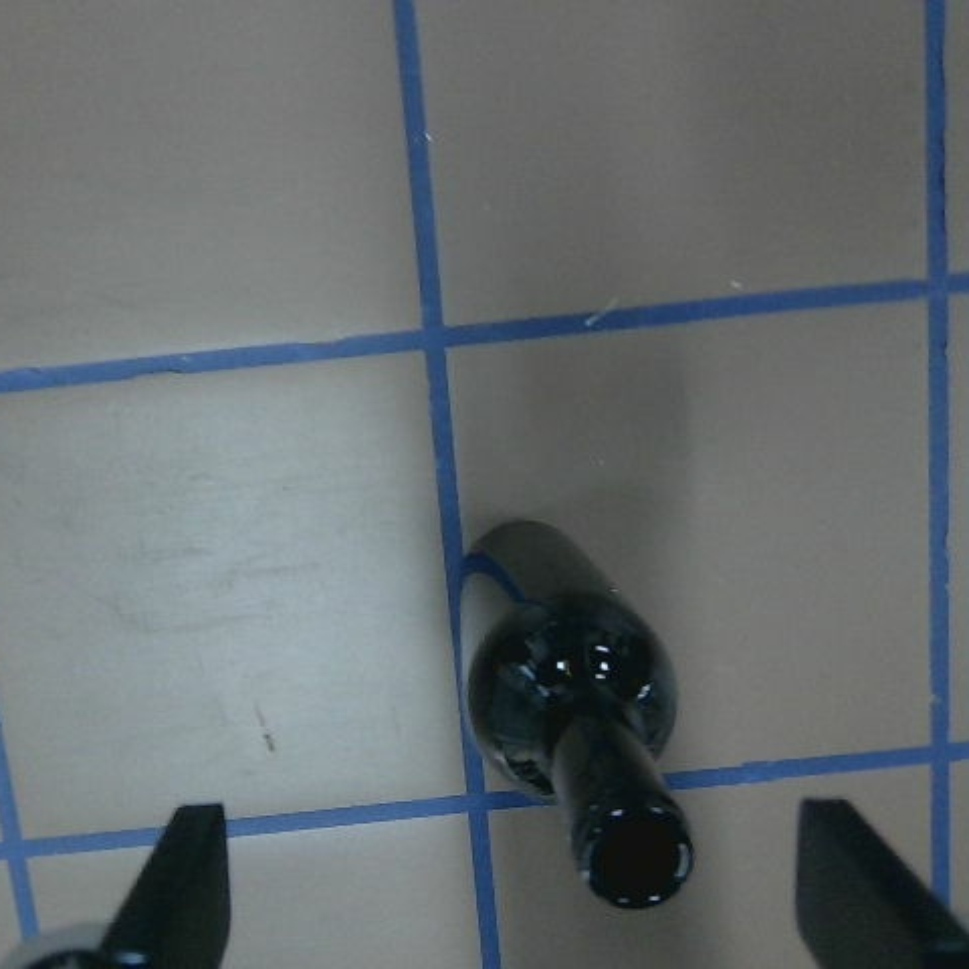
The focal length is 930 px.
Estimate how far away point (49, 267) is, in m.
0.399
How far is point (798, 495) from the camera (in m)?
0.425
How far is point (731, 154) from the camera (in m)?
0.394
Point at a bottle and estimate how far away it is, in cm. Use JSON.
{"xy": [570, 675], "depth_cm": 27.8}
